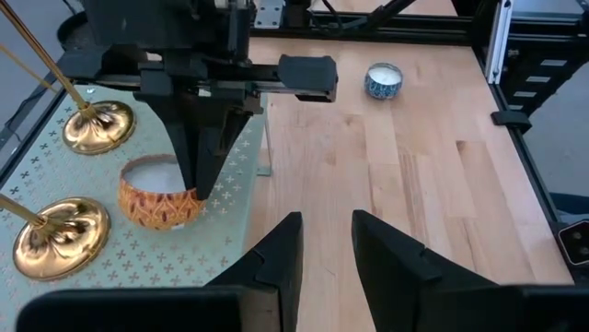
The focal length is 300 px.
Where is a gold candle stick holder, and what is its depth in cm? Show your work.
Position in the image: (60, 243)
Endpoints: (17, 237), (106, 241)
Size in the image = √((106 − 17)² + (241 − 237)²) = 89 px
True size ≈ 6.5 cm
Distance from the camera = focal length × true size ÷ size in the image = 300 × 6.5 ÷ 89 = 21.9 cm
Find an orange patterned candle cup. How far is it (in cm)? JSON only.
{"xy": [158, 204], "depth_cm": 19.5}
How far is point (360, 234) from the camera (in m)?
0.094
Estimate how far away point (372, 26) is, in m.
0.580
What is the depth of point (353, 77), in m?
0.536
